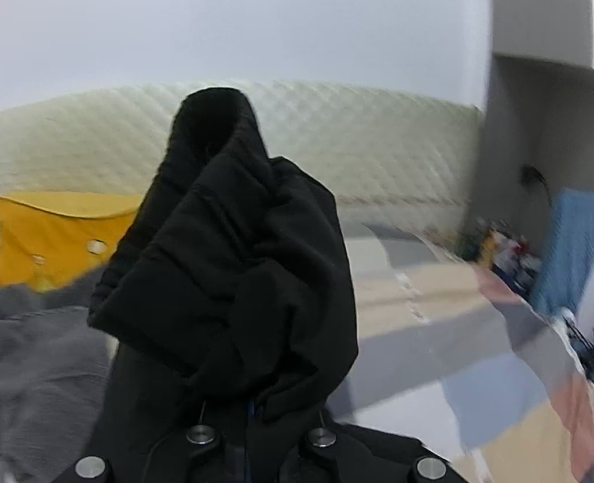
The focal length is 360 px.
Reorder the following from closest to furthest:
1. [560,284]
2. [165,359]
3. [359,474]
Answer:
[359,474] → [165,359] → [560,284]

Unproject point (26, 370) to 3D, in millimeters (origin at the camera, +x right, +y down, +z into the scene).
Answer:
(-451, 210, 441)

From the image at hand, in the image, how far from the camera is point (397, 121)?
40.58 inches

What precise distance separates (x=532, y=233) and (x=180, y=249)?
1.582 m

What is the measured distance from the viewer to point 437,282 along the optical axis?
856 millimetres

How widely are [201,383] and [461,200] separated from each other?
51.29 inches

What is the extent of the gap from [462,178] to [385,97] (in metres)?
0.416

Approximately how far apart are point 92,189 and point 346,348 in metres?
0.996

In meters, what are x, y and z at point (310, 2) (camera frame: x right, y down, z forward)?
(0.062, -0.728, 0.908)

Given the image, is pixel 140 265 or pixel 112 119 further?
pixel 112 119

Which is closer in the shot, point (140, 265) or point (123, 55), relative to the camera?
point (140, 265)

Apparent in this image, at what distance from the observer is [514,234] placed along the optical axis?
52.75 inches

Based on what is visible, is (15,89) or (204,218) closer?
(204,218)

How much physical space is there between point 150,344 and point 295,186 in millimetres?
67

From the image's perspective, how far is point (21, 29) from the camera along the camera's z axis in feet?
2.306

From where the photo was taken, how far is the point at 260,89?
36.46 inches

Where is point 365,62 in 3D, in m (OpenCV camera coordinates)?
(0.228, -0.569, 1.018)

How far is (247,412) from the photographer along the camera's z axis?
3.32 inches

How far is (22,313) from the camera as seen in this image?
22.82 inches

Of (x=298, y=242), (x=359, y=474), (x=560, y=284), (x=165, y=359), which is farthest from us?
(x=560, y=284)

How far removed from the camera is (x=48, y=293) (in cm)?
66.4

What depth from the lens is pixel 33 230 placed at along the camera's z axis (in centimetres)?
76.4

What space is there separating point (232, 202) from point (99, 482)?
81mm
